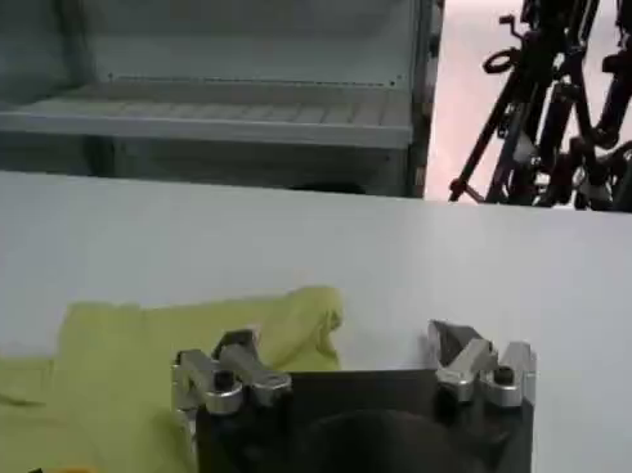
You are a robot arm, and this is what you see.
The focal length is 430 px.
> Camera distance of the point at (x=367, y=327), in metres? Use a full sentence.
From where the picture was taken, the point at (x=367, y=327) is about 0.231 metres away.
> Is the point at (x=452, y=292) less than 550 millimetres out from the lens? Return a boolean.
true
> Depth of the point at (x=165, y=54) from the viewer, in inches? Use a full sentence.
From the viewpoint of this photo, the point at (x=165, y=54) is 46.1 inches away.
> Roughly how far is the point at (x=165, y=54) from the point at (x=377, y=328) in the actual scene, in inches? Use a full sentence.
The vector from the point at (x=165, y=54) to the point at (x=377, y=328) has a length of 45.9 inches.
